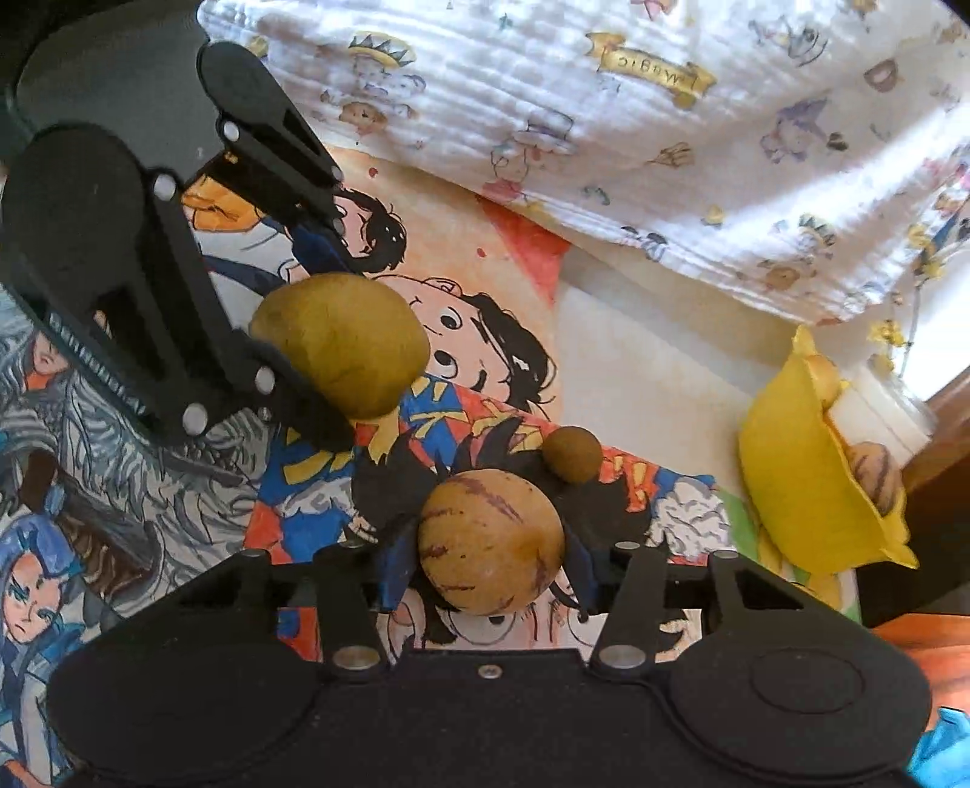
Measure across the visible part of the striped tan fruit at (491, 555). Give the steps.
Actual size ≈ 4.5 cm
Endpoints: (491, 469), (491, 614)
Size in the image = 614 − 469 = 145 px
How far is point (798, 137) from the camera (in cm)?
20.1
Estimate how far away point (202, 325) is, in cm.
9.6
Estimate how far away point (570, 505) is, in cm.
21.8
